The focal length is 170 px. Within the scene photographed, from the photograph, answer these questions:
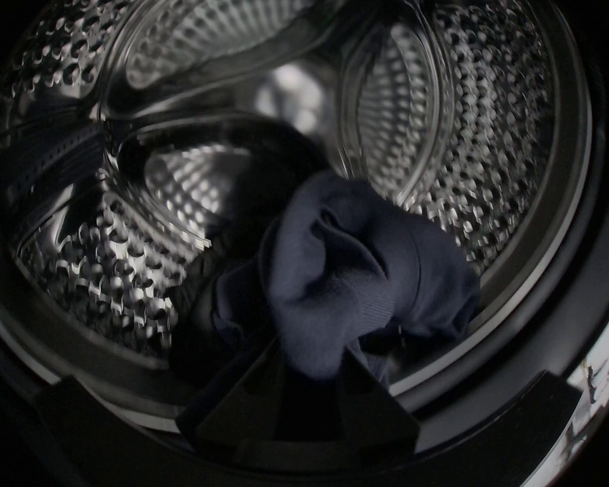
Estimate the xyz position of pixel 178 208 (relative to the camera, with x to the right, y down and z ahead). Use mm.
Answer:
(-189, -51, 219)

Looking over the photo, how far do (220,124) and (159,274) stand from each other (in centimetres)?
19.3

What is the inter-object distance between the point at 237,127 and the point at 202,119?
39 mm

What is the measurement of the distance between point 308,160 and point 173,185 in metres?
0.188

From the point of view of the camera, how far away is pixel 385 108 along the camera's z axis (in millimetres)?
175

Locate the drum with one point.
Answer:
(477, 118)

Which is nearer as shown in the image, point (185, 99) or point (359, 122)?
point (185, 99)

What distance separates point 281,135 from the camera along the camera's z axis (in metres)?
0.160

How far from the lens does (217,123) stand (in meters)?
0.141

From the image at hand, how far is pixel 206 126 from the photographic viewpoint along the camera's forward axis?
0.465 ft

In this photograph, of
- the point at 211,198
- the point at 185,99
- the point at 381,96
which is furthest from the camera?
the point at 211,198

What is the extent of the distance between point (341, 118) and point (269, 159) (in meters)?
0.095

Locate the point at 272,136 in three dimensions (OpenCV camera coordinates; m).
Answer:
(-0.034, -0.113, 0.161)

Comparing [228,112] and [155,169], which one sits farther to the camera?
[155,169]

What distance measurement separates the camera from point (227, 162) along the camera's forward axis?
18.5cm

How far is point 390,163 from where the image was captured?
23.5 centimetres

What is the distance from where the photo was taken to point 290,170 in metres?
0.198

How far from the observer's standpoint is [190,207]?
225 millimetres
